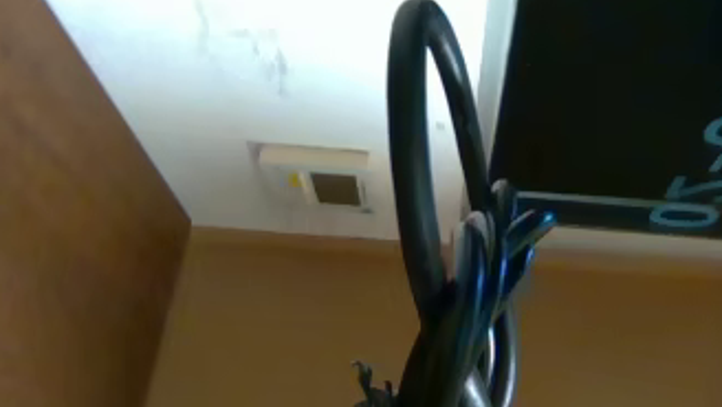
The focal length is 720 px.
### Can you tell how far pixel (718, 311) is from the camera?
roughly 90 centimetres

### what is distance of pixel (58, 366) to the camera
roughly 69 centimetres

### Is pixel (135, 353) more remote from the camera than pixel (252, 229)? (Y/N)
N

### What's the straight distance from pixel (584, 174) over to pixel (252, 229)?
roughly 45 centimetres

### Range to pixel (3, 342)?
roughly 60 centimetres

### What depth does the camera see pixel (141, 320) at?
roughly 87 centimetres

### I want to know how far pixel (584, 174) is from the camera.
roughly 83 centimetres

### Give an estimate of the distance between pixel (718, 311) and pixel (135, 353).
roughly 73 centimetres

